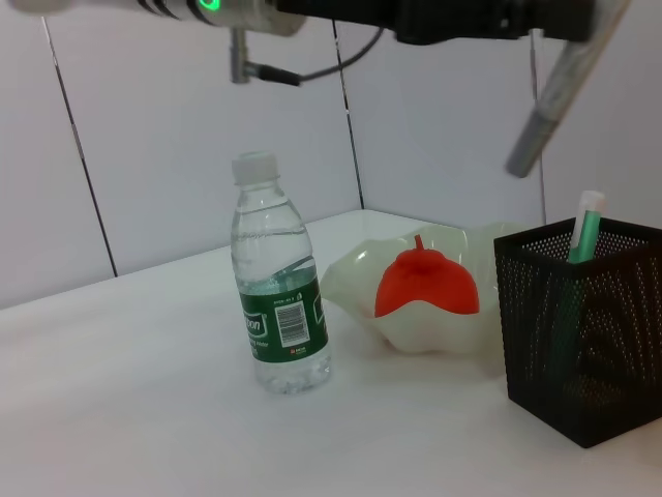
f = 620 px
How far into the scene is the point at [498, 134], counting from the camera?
725 mm from the camera.
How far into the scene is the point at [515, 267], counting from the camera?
366 mm from the camera.
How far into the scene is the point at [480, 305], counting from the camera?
560 mm from the camera.
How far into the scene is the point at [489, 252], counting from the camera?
599 mm from the camera.
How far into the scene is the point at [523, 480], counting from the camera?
335 mm from the camera.
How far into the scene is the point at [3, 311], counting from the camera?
804 mm from the camera.
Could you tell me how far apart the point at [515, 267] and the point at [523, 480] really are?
Roughly 116 mm in a straight line.
